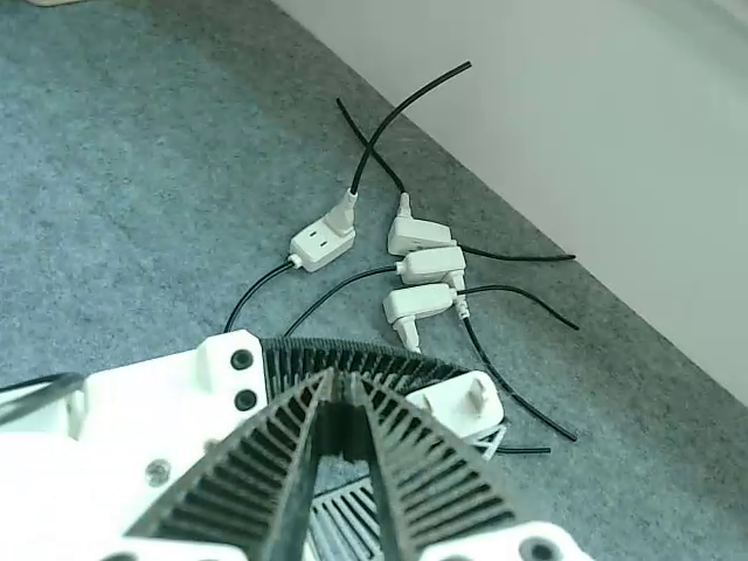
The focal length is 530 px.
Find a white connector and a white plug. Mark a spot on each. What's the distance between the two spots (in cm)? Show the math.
White connector: at (329, 236), depth ≈ 41.7 cm
White plug: at (411, 234), depth ≈ 42.9 cm
Offset across the image ≈ 6.6 cm
Depth offset = 42.9 − 41.7 = 1.2 cm
Straight-line distance = √(offset across the image² + depth offset²) = √(6.6² + 1.2²) = 6.7 cm
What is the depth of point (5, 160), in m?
0.40
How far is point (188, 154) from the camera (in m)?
0.44
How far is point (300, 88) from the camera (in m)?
0.52
